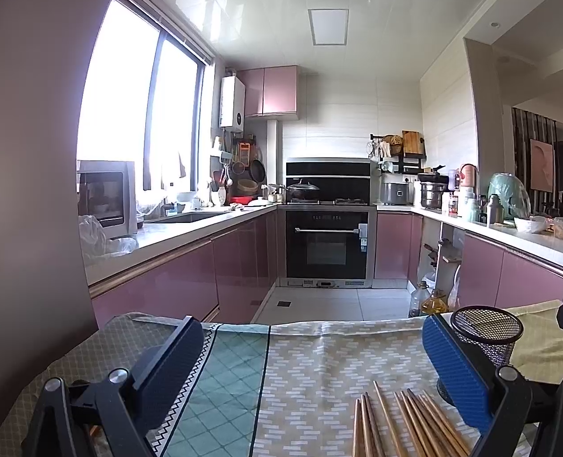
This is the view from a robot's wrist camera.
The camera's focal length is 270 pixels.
- Compared with the surface at x=460, y=399, is the surface at x=286, y=438 farther from the camera?
A: Yes
B: No
- A: Yes
- How far off is the surface at x=227, y=17 from whoever took this picture?
A: 1.63 metres
B: 1.03 metres
C: 0.65 metres
- A: 1.63 metres
- The surface at x=447, y=91 farther than the surface at x=474, y=320 by?
A: 0.79 metres
B: 1.63 metres
C: 3.38 metres
- B: 1.63 metres
- From where this photo was taken, how far away is the surface at x=205, y=56?
A: 2.09 metres
B: 3.91 metres
C: 1.12 metres
- A: 2.09 metres
- Give the depth of the surface at x=324, y=253 relative to the camera.
A: 1.07 metres
B: 1.64 metres
C: 3.84 metres
D: 2.51 metres
- D: 2.51 metres
